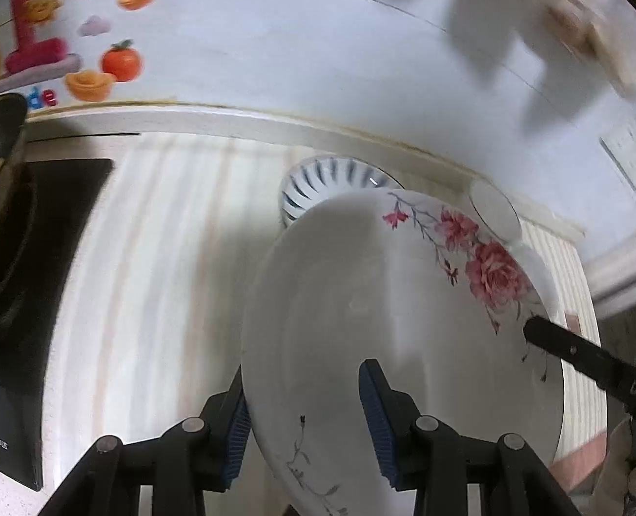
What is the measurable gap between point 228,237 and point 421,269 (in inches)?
9.44

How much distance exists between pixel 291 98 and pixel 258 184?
0.157 metres

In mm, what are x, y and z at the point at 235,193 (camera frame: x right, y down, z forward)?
(-107, -86, 381)

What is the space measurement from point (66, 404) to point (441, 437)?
0.351m

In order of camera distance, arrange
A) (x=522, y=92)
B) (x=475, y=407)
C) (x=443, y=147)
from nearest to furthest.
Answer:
(x=475, y=407)
(x=522, y=92)
(x=443, y=147)

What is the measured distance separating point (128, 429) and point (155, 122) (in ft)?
1.384

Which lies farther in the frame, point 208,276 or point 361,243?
point 208,276

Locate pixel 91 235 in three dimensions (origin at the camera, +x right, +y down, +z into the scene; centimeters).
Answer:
(-28.4, -3.7, 30.1)

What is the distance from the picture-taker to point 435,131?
1.550ft

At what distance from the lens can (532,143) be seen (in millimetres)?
449

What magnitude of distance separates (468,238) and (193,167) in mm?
355

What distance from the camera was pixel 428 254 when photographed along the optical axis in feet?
0.636

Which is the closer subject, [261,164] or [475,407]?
[475,407]

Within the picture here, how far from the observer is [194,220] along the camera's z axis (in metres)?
0.350

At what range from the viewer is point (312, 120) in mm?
440

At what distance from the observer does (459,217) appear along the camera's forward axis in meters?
0.197

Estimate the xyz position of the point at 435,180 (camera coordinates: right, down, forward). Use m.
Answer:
(0.213, -0.144, 0.506)

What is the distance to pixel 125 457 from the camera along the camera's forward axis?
5.5cm

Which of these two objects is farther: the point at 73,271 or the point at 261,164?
the point at 261,164

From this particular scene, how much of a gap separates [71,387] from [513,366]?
40.9 cm

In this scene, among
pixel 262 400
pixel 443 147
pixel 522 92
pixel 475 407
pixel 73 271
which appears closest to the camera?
pixel 262 400

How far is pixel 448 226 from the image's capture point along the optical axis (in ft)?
0.645

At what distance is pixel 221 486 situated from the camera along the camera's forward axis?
2.30 inches
